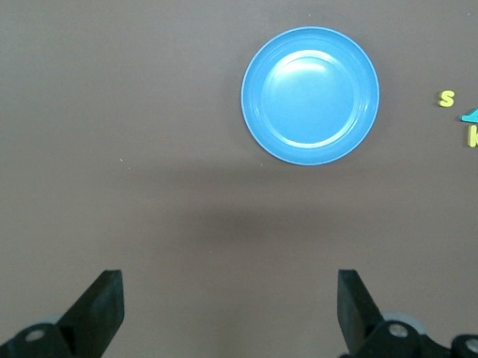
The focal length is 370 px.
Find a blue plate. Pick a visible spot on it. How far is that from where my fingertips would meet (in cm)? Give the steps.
Where the fingertips would meet: pixel (231, 278), depth ≈ 16.4 cm
Blue plate: pixel (311, 85), depth ≈ 53.3 cm
Forward = object depth - fingertip depth = 53.3 - 16.4 = 36.9 cm
Right of the fingertips ≈ 9.3 cm
Down from the fingertips ≈ -14.3 cm
Total distance = √(forward² + right² + down²) = √(36.9² + 9.3² + (-14.3)²) = 40.7 cm
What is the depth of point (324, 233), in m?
0.571
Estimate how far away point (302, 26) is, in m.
0.530
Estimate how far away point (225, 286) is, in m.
0.585
